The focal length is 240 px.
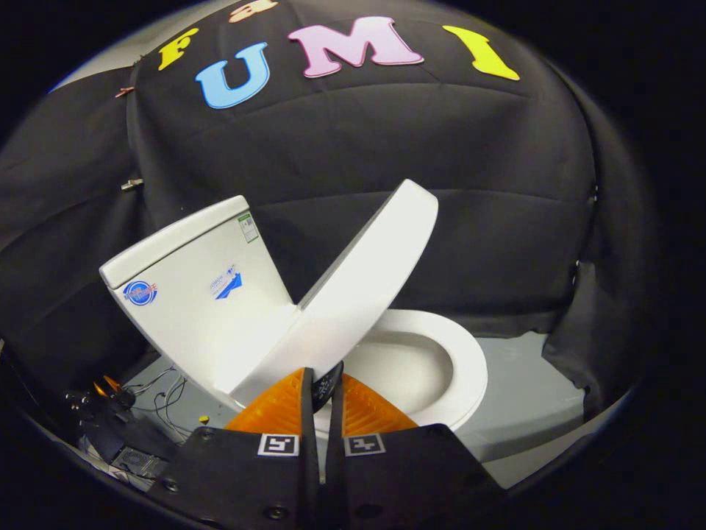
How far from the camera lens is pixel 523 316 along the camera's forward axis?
0.694m

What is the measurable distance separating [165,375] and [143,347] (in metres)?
0.296

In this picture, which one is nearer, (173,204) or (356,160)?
(356,160)

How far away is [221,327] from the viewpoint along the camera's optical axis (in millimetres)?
405

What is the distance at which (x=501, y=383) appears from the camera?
49.8 centimetres

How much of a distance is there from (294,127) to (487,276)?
80.3cm

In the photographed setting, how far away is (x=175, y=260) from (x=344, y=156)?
0.545 m

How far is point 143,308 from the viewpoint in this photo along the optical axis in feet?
0.862

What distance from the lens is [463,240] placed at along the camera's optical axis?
2.182 ft

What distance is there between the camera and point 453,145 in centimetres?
53.3

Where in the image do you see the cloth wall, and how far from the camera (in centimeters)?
(434, 184), 61.0 centimeters

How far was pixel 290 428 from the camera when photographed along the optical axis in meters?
0.071

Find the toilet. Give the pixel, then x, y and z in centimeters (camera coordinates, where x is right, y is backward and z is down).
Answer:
(257, 324), at (-21.5, -50.4, 15.5)

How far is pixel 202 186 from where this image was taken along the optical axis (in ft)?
2.738

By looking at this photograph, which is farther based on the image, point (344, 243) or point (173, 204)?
point (173, 204)

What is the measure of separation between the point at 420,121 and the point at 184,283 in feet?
2.298

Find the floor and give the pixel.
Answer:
[522, 397]

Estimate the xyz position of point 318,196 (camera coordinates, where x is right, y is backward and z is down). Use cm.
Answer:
(-10.3, -72.6, -24.7)

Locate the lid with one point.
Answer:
[360, 279]

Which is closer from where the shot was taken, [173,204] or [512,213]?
[512,213]

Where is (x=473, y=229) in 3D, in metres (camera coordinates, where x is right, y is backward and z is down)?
(0.354, -0.638, -0.121)
